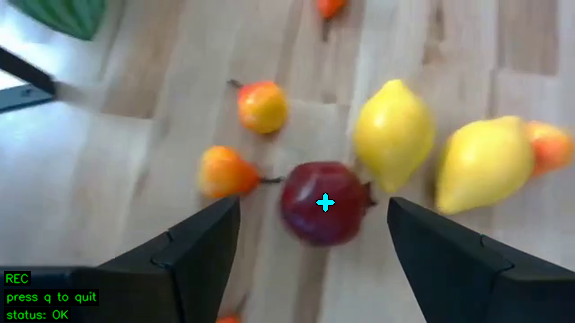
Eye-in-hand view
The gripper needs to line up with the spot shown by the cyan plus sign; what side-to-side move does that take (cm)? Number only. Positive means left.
-0.7
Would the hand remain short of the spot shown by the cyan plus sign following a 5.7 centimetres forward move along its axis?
no
